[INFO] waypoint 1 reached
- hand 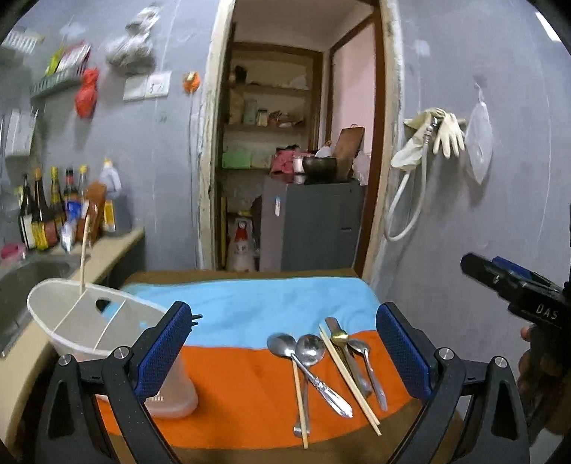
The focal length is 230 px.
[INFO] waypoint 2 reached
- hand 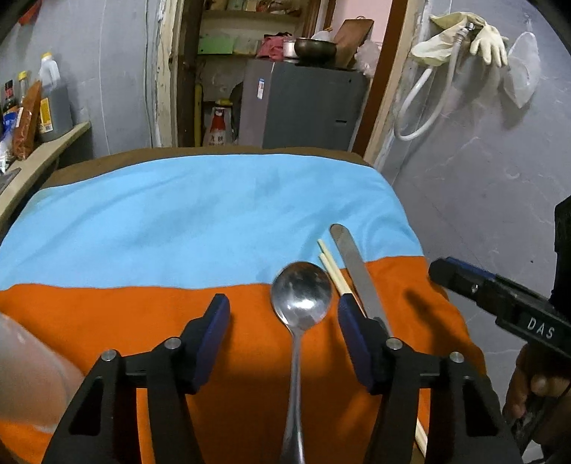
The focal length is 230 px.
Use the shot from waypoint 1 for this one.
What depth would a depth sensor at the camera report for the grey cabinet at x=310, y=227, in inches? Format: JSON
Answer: {"value_in": 49.5}
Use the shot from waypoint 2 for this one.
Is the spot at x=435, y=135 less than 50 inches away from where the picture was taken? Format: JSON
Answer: {"value": true}
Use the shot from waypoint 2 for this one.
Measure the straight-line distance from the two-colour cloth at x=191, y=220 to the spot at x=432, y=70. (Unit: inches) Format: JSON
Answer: {"value_in": 29.7}
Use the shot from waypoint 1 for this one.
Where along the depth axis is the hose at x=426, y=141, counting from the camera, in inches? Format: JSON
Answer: {"value_in": 26.3}
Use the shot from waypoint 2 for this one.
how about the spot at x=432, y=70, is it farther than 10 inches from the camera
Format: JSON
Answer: {"value": true}
